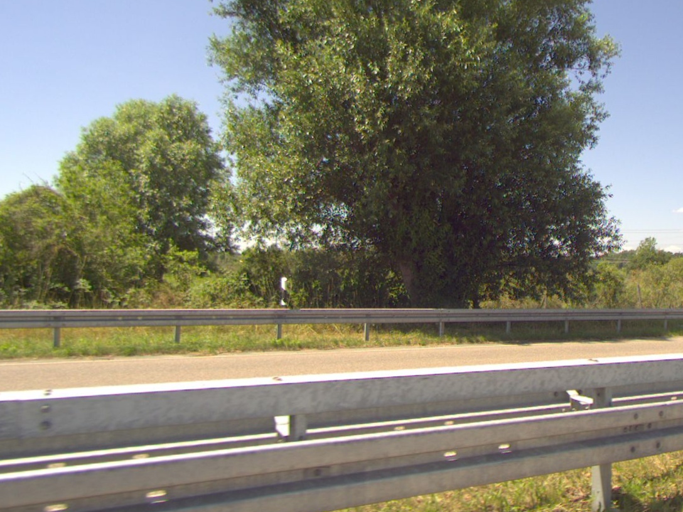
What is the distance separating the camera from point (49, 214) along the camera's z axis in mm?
15630

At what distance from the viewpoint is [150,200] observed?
31232mm

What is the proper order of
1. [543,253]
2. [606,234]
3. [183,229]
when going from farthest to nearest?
[183,229] → [606,234] → [543,253]

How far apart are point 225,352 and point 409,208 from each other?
7.96 metres

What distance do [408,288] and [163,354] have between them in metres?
8.73

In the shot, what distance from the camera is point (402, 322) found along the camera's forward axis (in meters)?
16.2

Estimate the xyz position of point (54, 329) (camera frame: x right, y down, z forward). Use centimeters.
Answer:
(-561, 144, 1338)

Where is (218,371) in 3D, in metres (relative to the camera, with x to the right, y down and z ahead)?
(-1.81, 1.68, 9.72)

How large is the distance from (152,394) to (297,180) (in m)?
10.5

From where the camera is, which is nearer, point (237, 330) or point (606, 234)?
point (237, 330)

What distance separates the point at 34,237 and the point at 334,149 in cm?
780

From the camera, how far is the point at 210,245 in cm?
3379

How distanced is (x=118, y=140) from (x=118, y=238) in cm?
1323

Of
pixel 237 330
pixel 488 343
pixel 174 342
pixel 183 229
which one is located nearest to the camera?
pixel 174 342

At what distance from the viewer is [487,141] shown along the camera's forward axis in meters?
16.9

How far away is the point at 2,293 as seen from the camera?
15.2m

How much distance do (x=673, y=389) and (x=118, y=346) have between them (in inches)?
388

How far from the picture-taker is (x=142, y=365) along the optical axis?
10.3m

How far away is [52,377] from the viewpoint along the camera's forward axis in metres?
9.13

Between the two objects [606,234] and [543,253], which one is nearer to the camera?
[543,253]

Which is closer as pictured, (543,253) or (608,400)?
(608,400)

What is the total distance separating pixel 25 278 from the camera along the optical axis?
1543 centimetres

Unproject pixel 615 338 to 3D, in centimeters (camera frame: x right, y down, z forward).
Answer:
(671, 193, 1429)
